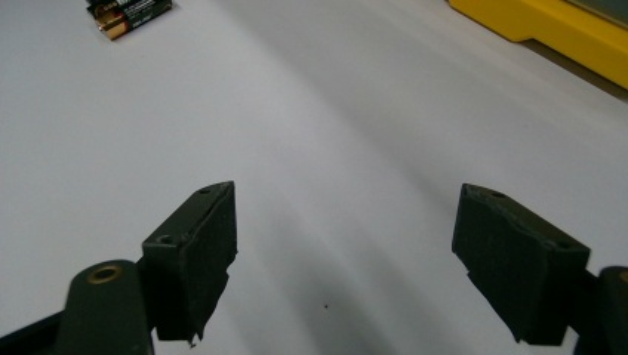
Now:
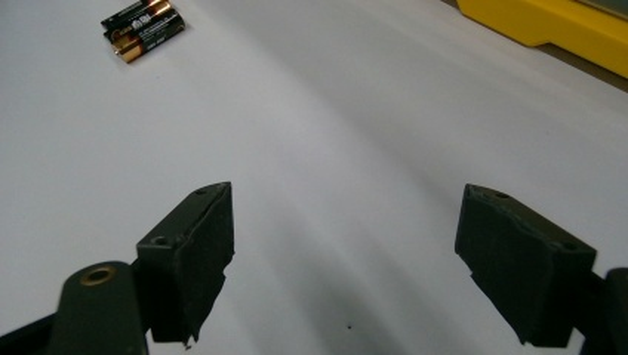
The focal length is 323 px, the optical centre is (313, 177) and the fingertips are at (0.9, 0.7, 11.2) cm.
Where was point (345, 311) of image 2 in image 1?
[338, 310]
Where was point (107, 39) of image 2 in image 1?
[90, 14]
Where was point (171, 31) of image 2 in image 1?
[157, 9]
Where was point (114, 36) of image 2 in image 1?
[98, 11]
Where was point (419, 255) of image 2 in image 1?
[415, 254]
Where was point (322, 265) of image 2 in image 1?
[315, 263]
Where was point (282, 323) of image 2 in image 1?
[273, 320]
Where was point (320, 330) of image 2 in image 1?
[312, 328]
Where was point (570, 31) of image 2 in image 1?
[553, 28]
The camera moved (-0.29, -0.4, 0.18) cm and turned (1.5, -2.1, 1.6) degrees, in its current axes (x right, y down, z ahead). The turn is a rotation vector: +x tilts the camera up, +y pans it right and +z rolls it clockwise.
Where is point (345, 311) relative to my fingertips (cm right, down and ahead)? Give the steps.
Same point in image 1: (338, 310)
Lens distortion: small
With the camera's turn undone = (338, 310) rotated by (-1.5, 2.1, -1.6) degrees = (354, 320)
Shift in x = 354 − 345 = 9 px, too small to triangulate
Estimated depth ≈ 12.2 cm
Right of the camera = (x − centre x) × depth ÷ focal length = (345 − 313) × 12.2 ÷ 323 = 1.2 cm
Down from the camera = (y − centre y) × depth ÷ focal length = (311 − 177) × 12.2 ÷ 323 = 5.1 cm
From the fingertips = (right, down, depth) − fingertips = (1.2, 5.1, 12.2) − (0.9, 0.7, 11.2) = (0.3, 4.4, 1.0) cm
Between the fingers? no
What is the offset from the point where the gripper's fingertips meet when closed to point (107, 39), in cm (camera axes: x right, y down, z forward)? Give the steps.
Same point in image 1: (90, 14)
Lens distortion: small
With the camera's turn undone = (90, 14) rotated by (-1.5, 2.1, -1.6) degrees = (105, 34)
Shift in y = 34 − 39 = -5 px, too small to triangulate
Estimated depth ≈ 21.8 cm
Right of the camera ≈ -14.1 cm
Down from the camera ≈ -9.4 cm
From the fingertips = (right, down, depth) − fingertips = (-14.1, -9.4, 21.8) − (0.9, 0.7, 11.2) = (-15.0, -10.1, 10.6) cm
Between the fingers? no
